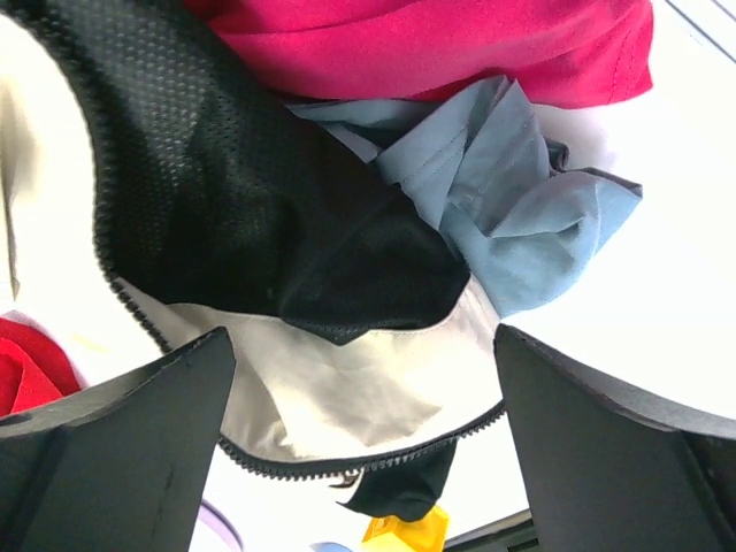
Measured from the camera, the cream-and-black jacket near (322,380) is 18 cm away.
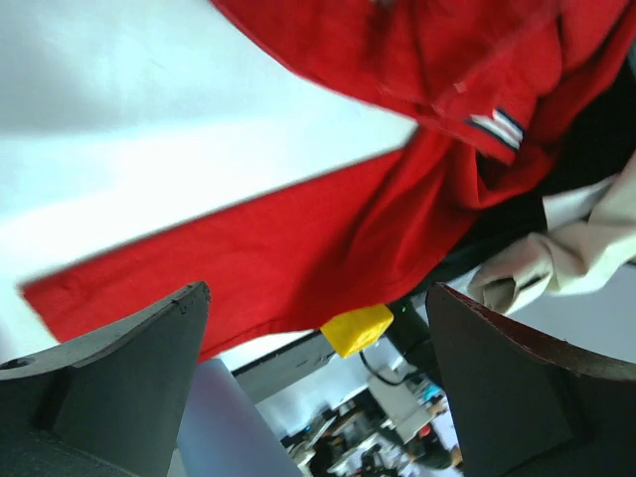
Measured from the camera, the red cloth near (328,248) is 33 cm away.
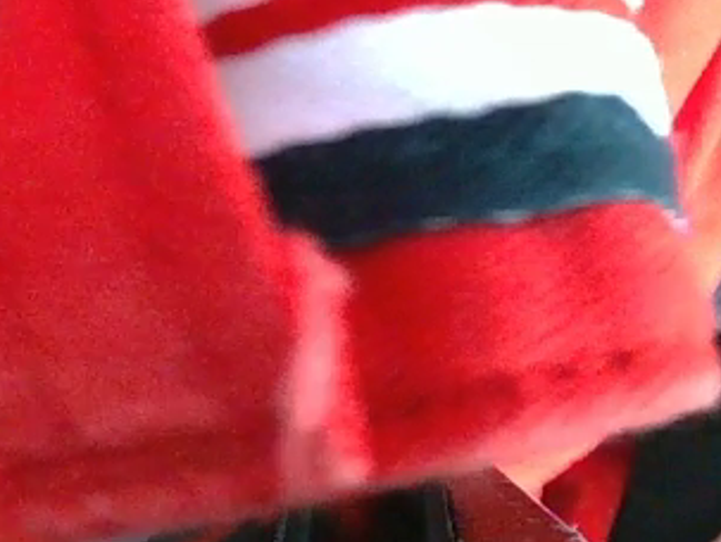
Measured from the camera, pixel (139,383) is 9 cm away.
